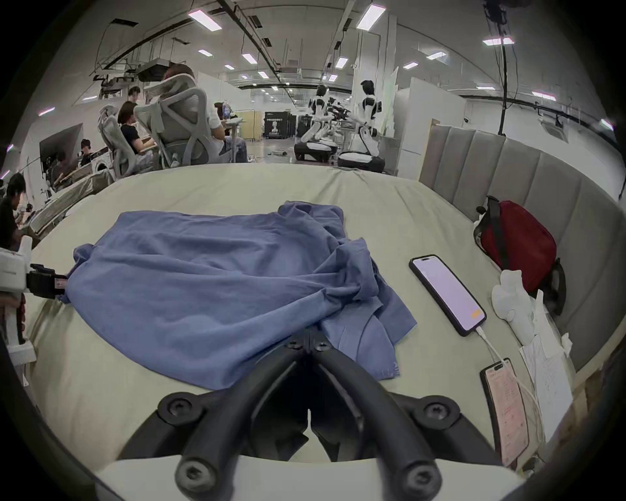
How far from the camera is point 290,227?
30.1 cm

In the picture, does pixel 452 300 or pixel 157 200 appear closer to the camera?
pixel 452 300

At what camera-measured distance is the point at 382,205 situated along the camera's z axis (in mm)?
490

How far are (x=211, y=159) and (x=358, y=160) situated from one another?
2.02 m

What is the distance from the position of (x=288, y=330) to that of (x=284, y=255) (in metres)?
0.13

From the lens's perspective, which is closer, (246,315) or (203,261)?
(246,315)

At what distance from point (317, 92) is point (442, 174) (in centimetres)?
324.2

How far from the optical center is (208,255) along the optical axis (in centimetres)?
25.0

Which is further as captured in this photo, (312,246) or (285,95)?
(285,95)

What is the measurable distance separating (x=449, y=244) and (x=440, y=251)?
6.1cm

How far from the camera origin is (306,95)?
5.18 meters

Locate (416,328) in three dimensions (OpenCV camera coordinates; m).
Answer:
(0.130, 0.098, 0.196)

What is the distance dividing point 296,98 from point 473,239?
24.353 ft

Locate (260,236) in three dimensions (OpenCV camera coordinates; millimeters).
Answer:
(-87, -23, 298)

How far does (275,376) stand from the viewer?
0.06m

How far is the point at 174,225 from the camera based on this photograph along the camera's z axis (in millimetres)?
308

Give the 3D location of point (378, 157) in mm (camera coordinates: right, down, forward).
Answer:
(971, -1378, 2421)

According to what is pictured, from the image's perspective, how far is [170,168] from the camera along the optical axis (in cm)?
80.1

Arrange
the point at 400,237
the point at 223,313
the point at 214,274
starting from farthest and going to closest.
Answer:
the point at 400,237 > the point at 214,274 > the point at 223,313

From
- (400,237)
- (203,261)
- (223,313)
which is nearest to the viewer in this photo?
(223,313)

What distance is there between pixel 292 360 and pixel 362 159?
277.8 centimetres

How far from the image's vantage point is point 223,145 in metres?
1.08

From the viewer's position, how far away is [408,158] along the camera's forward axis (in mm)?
2370
